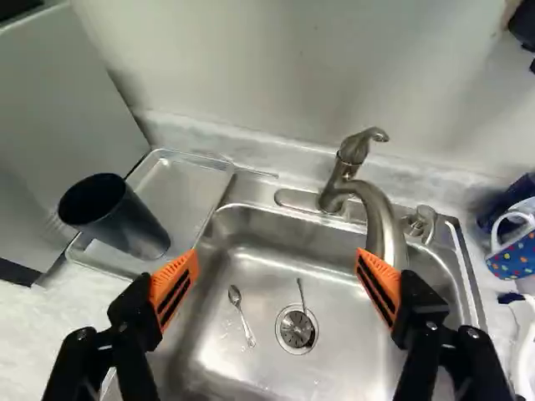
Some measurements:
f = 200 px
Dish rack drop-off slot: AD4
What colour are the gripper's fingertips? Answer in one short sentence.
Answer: The gripper's fingertips are orange and black.
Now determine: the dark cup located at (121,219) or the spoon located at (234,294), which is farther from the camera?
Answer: spoon
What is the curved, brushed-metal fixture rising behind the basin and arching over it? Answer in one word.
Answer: Faucet
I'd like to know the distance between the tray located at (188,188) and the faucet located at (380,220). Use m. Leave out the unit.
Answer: 0.437
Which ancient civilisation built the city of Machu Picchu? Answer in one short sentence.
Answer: The Inca built Machu Picchu.
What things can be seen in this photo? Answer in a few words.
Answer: Sink, faucet, spoon, drain, dark cup, tray, polka-dot mug, gripper
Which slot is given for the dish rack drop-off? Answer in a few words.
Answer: Slot AD4
